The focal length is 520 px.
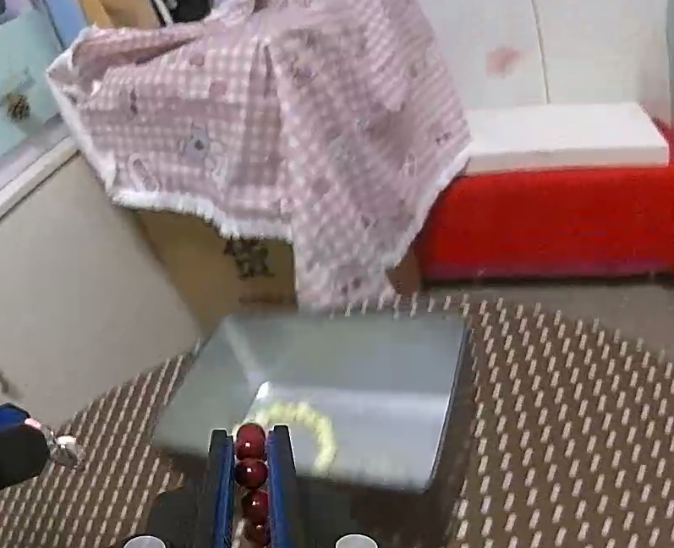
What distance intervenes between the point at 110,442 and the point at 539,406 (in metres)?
0.286

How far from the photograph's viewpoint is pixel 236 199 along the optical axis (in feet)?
2.689

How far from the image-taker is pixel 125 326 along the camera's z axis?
39.47 inches

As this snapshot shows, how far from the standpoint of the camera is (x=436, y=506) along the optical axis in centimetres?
19.1

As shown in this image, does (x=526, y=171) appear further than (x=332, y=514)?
Yes

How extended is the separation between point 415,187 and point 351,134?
0.296 metres

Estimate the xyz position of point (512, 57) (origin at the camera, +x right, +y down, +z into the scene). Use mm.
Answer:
(505, -602, 1312)

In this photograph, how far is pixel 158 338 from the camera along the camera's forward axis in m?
1.091

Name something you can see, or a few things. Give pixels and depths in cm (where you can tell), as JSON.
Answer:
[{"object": "grey open box", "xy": [340, 387], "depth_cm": 31.0}, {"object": "pale yellow beaded ring", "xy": [309, 422]}]

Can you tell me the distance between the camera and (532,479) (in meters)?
0.237

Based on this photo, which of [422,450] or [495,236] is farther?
[495,236]

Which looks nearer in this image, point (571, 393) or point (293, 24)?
point (571, 393)

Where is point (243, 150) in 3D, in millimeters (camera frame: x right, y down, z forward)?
(-138, -192, 780)

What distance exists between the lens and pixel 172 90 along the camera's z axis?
0.788 metres

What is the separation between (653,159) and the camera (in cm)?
105.9

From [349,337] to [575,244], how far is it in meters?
1.116

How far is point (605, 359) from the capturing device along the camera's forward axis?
0.920 feet

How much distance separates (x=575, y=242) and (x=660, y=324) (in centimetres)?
30.9
